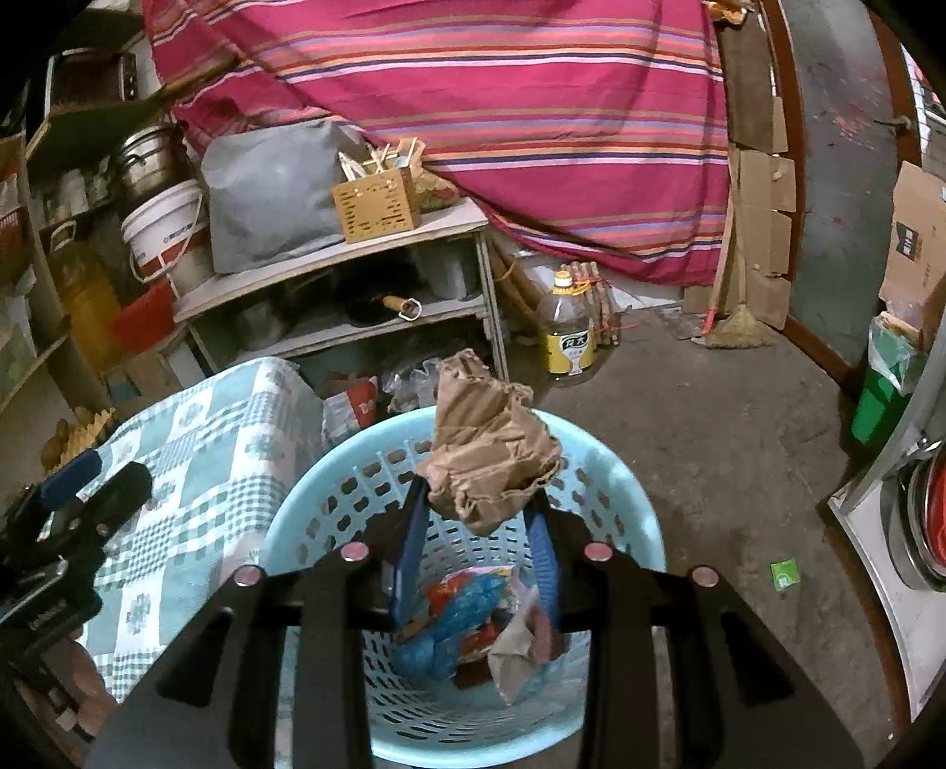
how long the oil bottle seen at [563, 310] is?
a. 32.2 centimeters b. 67.2 centimeters
a.
Which object has the greater depth, the light blue perforated basket or the oil bottle seen at [563, 310]?
a. the oil bottle b. the light blue perforated basket
a.
